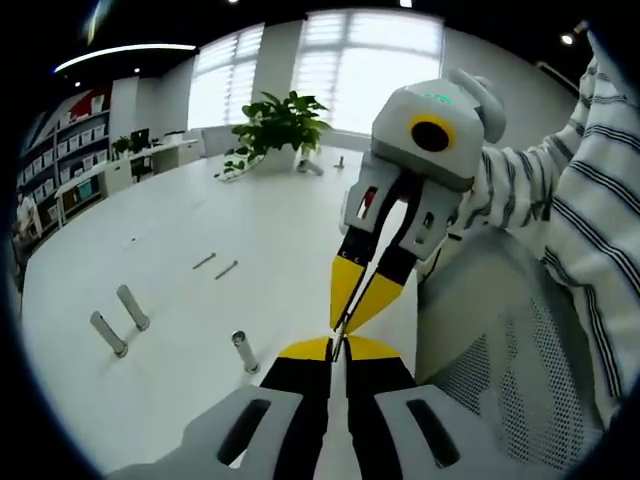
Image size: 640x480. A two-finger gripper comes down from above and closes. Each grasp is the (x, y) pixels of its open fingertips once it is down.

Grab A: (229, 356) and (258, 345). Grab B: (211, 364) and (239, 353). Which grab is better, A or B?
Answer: A

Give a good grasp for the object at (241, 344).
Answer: [[228, 358], [262, 347]]

